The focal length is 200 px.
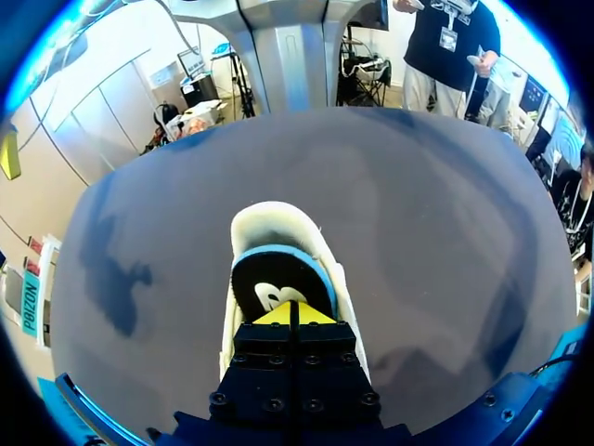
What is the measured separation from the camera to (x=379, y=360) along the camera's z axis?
0.469 feet

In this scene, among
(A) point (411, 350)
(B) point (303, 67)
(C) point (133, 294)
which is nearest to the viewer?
(A) point (411, 350)

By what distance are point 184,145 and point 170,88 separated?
253.0cm

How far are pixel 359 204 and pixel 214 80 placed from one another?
2971mm

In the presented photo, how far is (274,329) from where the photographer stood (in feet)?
0.25

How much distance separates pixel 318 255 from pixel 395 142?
0.30 metres

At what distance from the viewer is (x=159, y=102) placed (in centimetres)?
176.7

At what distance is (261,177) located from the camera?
27.5 centimetres

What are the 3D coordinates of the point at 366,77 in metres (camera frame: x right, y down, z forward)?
(0.676, -1.435, 1.383)

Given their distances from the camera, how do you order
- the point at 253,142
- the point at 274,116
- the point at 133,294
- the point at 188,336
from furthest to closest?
the point at 274,116 > the point at 253,142 > the point at 133,294 > the point at 188,336

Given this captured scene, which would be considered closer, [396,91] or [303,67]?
[303,67]

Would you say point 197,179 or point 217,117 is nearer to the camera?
point 197,179

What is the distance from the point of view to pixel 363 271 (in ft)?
0.63

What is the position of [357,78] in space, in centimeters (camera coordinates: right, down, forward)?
(61.7, -147.4, 145.8)

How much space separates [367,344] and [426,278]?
9.6 centimetres

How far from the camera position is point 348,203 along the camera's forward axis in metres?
0.23

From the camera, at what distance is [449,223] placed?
0.20 metres

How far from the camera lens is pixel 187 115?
1733mm

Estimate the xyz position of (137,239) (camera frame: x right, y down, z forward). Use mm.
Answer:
(-264, 19, 250)

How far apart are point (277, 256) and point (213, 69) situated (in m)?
3.04

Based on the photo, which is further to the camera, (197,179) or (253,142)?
(253,142)

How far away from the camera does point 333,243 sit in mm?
211

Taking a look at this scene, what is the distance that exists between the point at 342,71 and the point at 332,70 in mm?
1427
